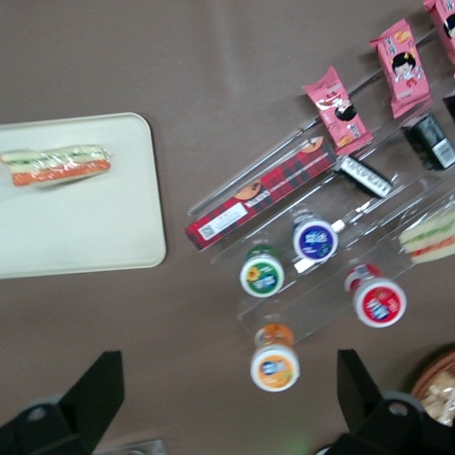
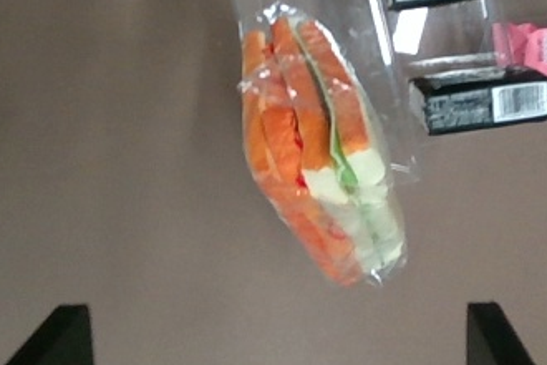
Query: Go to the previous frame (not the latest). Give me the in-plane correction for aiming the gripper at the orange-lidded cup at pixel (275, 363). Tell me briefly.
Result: 3 cm right and 14 cm down, roughly.
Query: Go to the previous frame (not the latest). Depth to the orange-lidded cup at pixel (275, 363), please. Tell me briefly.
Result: I'd say 43 cm.
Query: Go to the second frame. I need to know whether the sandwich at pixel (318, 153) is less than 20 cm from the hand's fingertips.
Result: yes
